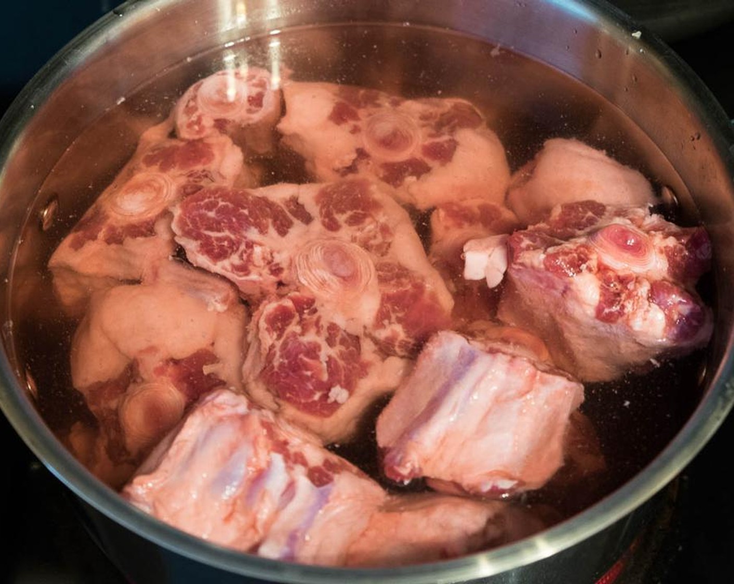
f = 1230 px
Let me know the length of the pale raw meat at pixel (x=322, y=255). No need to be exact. 9 cm
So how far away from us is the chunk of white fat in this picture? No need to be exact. 39 cm
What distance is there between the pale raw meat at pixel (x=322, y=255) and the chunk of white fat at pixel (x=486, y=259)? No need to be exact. 5 cm
